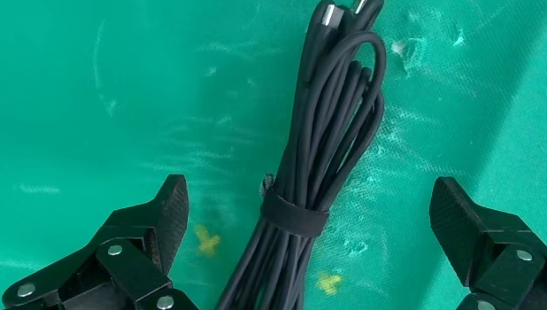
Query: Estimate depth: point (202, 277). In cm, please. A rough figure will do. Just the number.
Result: 20
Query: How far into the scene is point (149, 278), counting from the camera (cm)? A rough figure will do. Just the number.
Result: 9
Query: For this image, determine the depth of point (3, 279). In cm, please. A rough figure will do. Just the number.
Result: 20
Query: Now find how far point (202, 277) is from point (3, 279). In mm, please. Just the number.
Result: 103
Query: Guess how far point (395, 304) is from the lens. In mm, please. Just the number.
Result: 194
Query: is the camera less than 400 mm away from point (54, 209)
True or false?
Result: True
